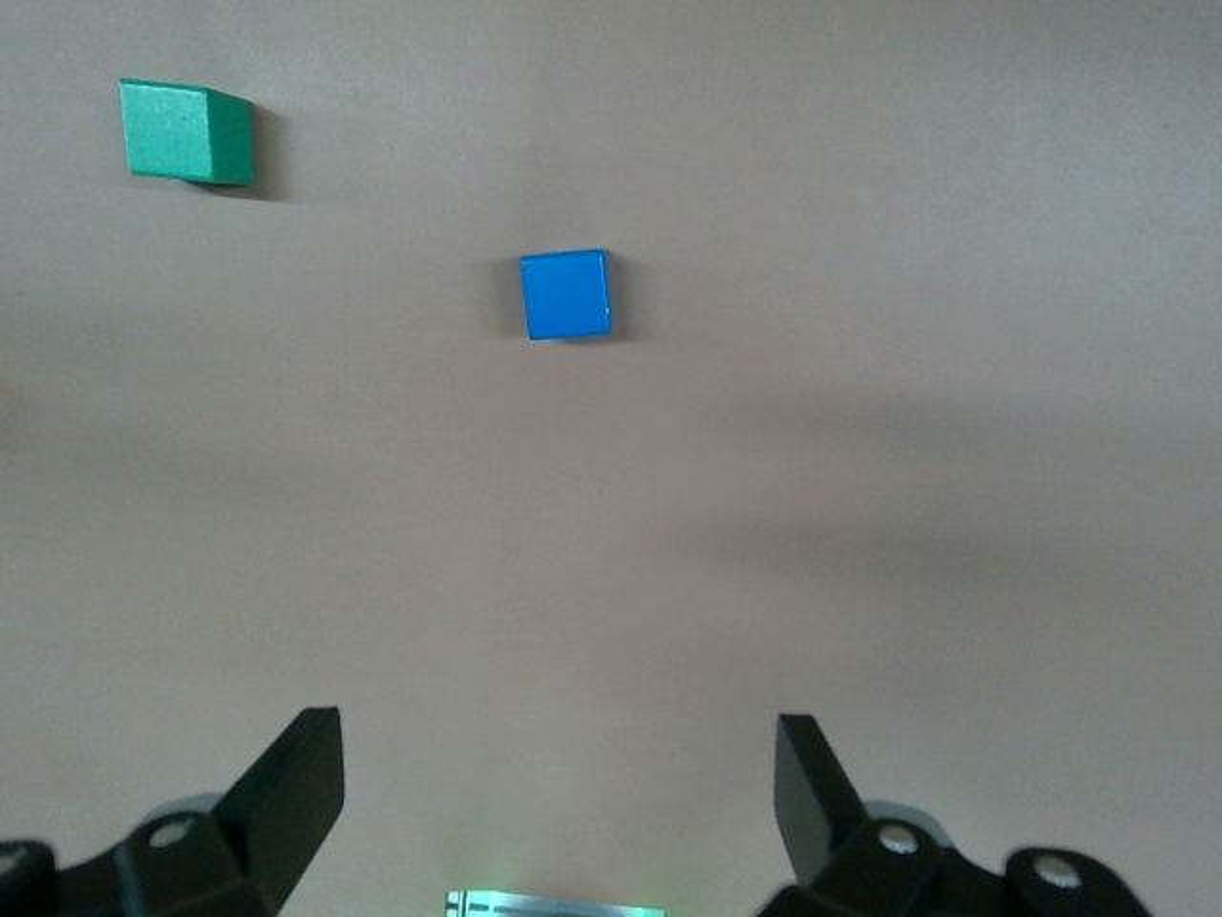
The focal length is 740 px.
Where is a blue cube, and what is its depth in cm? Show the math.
Location: (568, 295)
Endpoints: (523, 299), (611, 292)
Apparent span = √((611 - 523)² + (299 - 292)²) = 88 px
True span ≈ 5.2 cm
Distance = focal length × true span / apparent span = 740 × 5.2 / 88 = 43.7 cm
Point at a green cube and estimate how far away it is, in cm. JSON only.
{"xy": [186, 128], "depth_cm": 40.9}
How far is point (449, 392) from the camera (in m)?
0.50
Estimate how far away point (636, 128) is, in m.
0.45
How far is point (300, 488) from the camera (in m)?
0.53
